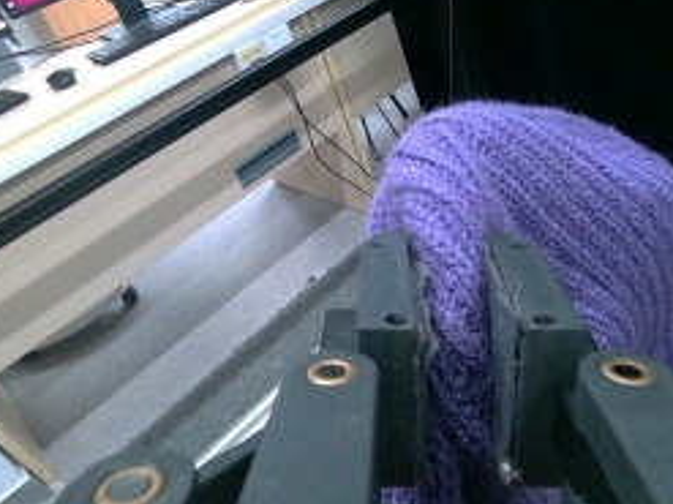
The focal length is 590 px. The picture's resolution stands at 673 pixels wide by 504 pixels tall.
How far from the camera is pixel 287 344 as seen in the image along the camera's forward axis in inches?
62.07

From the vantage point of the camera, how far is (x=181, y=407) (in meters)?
1.529

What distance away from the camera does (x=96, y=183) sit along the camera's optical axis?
1030 millimetres

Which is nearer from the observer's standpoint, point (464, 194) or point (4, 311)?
point (464, 194)

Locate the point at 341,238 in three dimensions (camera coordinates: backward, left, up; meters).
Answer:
(-1.873, -0.021, 0.043)

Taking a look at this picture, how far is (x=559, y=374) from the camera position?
0.077m

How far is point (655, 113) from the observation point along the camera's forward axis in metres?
1.429

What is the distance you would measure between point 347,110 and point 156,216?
652 millimetres

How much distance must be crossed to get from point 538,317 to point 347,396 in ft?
0.097

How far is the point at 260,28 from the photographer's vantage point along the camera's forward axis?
1.490 metres

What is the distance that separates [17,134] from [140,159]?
353 mm

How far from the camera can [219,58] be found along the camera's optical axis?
4.723ft

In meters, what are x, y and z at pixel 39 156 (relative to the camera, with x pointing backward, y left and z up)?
(-1.244, 0.598, 0.194)

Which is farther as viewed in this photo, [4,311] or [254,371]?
[254,371]

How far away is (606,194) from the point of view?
4.97 inches

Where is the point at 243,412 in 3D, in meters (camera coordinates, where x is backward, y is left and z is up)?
(-1.447, 0.219, -0.386)

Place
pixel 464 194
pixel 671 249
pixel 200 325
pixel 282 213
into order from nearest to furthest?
pixel 464 194
pixel 671 249
pixel 200 325
pixel 282 213

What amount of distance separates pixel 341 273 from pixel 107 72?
0.795m

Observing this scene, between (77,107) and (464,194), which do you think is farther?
(77,107)

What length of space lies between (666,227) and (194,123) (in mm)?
1068

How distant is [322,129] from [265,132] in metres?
0.198

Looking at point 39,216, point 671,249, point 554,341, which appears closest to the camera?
point 554,341

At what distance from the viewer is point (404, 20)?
5.271 feet
